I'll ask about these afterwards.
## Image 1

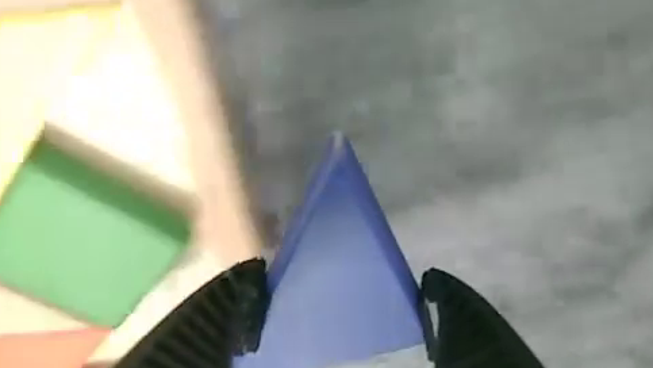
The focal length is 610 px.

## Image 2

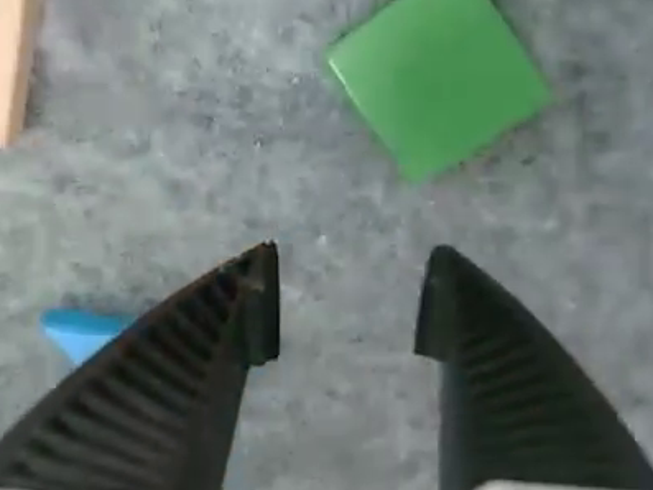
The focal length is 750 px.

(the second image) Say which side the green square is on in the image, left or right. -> right
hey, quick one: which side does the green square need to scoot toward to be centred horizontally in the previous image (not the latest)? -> right
